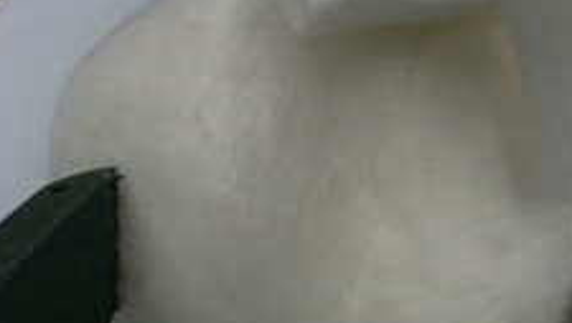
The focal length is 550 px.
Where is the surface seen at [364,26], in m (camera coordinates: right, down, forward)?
(0.012, -0.021, 0.083)

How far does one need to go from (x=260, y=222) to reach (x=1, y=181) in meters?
0.150

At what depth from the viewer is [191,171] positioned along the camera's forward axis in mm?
88

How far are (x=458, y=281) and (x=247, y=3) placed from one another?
0.180 feet

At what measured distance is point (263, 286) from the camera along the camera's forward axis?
0.280 ft

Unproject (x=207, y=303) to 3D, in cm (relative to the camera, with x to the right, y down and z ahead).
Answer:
(-1.2, 2.3, 8.8)

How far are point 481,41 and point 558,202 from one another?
0.026 m

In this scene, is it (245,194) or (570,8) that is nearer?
(570,8)

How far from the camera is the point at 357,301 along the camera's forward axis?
8.2 centimetres

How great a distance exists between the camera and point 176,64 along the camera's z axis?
0.302 feet

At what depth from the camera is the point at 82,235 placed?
0.265ft

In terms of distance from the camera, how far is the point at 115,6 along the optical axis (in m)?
0.255

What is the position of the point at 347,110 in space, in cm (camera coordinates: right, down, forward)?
(0.9, -0.8, 8.4)

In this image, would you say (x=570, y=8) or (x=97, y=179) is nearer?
(x=570, y=8)

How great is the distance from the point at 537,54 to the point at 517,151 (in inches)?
0.57

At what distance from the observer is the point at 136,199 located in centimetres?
9.2

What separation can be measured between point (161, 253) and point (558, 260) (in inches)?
2.43

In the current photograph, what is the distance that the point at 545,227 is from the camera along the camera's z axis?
80mm

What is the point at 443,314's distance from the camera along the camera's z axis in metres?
0.080
